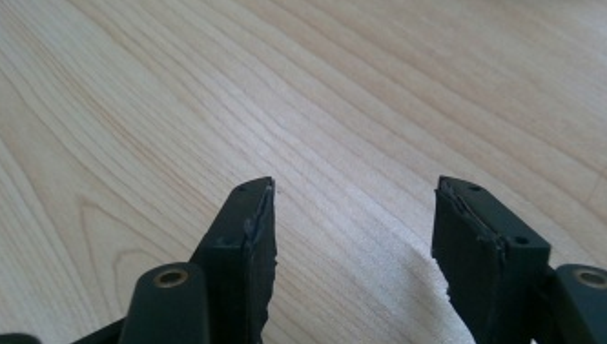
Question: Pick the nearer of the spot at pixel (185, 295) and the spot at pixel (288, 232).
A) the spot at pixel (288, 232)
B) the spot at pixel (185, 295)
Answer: B)

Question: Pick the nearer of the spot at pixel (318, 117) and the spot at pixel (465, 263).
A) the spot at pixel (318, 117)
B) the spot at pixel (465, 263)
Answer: B)

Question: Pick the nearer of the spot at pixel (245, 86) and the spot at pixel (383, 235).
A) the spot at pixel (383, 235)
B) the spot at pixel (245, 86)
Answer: A)

